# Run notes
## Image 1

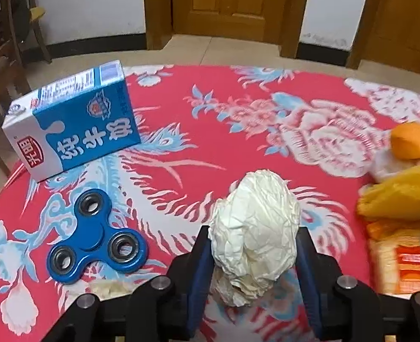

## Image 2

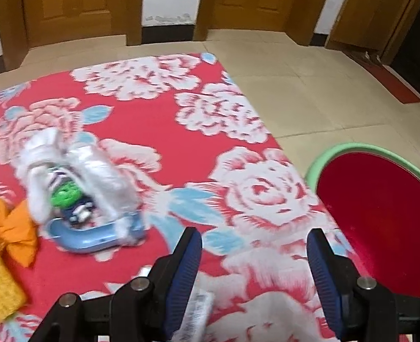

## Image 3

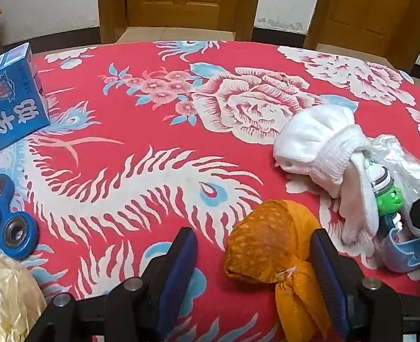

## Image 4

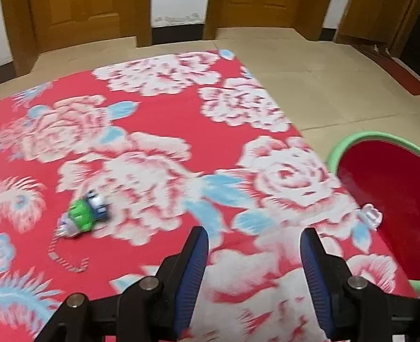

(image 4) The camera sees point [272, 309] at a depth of 16.1 cm.
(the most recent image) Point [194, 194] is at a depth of 22.1 cm.
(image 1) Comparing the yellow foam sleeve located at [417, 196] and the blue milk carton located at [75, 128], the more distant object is the blue milk carton.
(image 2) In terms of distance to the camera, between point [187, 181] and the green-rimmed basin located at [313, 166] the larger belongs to the green-rimmed basin located at [313, 166].
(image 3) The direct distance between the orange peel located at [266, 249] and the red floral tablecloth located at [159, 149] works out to 9.9 cm.
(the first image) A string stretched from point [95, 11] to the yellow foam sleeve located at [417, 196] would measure 193.9 cm.
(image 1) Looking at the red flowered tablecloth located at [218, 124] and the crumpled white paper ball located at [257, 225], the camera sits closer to the crumpled white paper ball.
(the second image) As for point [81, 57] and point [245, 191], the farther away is point [81, 57].
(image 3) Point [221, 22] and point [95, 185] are 176.3 cm apart.
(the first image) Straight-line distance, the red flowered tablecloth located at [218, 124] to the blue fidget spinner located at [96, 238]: 14.2 cm.
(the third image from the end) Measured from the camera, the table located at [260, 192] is 22.6 cm away.
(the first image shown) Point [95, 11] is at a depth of 141.6 cm.
